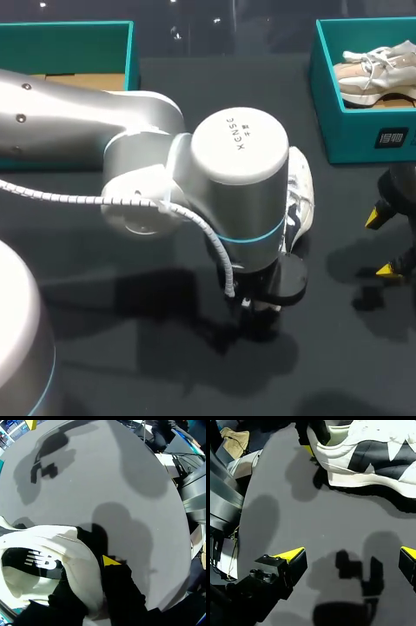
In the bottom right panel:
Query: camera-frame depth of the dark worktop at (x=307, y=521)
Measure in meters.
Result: 0.274 m.
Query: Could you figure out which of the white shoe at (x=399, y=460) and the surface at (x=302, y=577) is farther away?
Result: The surface at (x=302, y=577).
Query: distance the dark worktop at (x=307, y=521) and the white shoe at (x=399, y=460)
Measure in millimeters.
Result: 206 mm.
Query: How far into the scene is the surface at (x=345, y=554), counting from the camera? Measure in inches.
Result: 9.1 in.
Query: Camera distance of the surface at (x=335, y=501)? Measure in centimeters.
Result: 26.4 cm.
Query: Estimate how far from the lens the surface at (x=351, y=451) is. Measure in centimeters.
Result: 16.8 cm.
